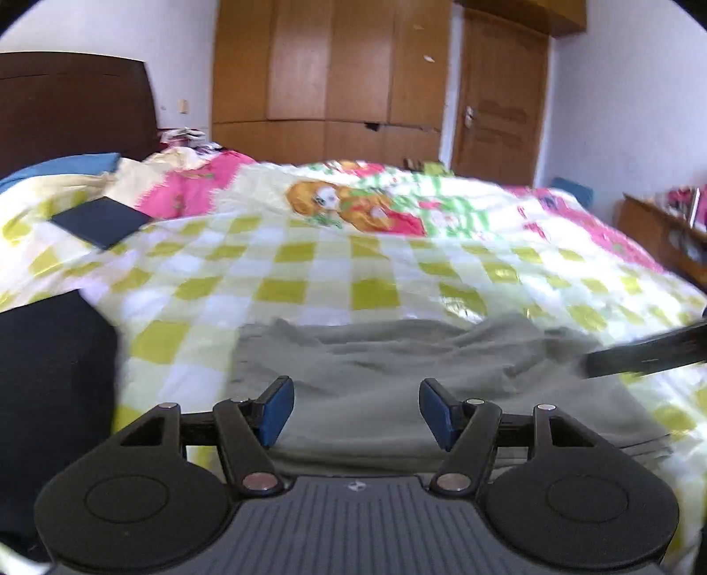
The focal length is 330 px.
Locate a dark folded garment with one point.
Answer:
(53, 381)

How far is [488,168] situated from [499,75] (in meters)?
0.942

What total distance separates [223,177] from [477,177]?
8.251ft

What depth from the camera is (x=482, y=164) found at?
2.687 metres

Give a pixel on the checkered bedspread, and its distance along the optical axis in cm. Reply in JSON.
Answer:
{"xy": [309, 266], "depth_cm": 44.3}

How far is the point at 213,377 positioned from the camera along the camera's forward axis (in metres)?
0.259

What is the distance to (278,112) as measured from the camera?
1967 millimetres

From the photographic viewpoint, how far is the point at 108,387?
217 mm

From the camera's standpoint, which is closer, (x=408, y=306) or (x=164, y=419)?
(x=164, y=419)

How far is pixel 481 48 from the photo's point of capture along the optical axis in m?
2.095

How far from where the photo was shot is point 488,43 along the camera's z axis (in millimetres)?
2063

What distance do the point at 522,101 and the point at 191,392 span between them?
3.364 metres

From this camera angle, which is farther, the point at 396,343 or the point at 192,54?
the point at 192,54

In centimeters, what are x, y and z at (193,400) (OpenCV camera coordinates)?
(-13.1, 7.7, 23.7)

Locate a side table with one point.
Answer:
(663, 235)

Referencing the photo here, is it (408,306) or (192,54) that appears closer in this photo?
(408,306)

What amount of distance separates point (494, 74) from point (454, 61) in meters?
0.391

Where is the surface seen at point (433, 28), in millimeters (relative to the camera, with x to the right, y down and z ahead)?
(555, -1945, 1653)

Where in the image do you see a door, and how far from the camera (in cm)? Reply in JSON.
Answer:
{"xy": [499, 102], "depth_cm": 236.9}

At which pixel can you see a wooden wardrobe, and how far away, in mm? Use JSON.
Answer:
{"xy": [327, 75], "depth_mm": 1842}

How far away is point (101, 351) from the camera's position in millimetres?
229

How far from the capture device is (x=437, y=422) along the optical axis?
11.0 centimetres

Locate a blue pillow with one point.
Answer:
[66,166]
